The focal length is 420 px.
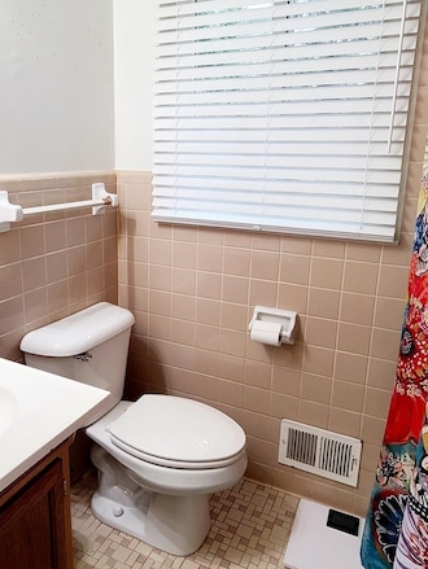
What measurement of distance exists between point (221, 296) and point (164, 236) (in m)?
0.34

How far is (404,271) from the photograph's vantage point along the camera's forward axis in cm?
145

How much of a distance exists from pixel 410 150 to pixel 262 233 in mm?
552

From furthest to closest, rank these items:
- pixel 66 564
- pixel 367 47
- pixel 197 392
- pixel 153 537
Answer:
pixel 197 392, pixel 153 537, pixel 367 47, pixel 66 564

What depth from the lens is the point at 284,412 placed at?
5.73ft

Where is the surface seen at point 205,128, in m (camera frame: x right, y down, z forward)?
(-0.04, -0.60, 1.54)

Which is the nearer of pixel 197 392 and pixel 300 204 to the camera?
pixel 300 204

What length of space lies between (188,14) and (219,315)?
1.16m

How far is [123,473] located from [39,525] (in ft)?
2.21

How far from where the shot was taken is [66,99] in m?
1.40

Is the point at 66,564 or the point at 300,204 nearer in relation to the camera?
the point at 66,564

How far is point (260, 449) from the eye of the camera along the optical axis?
72.0 inches

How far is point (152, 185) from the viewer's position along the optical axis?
1.69 meters

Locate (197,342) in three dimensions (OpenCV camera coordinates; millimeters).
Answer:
(-80, 233, 1813)

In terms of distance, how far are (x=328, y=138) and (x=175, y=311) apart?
916mm

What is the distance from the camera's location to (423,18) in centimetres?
124

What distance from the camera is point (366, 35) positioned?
1.29m

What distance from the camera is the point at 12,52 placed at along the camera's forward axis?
117cm

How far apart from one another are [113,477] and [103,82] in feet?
5.02

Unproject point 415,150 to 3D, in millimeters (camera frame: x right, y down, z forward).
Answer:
(635, -437, 1360)

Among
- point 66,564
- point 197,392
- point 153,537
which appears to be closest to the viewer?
point 66,564

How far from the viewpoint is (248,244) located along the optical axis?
161cm
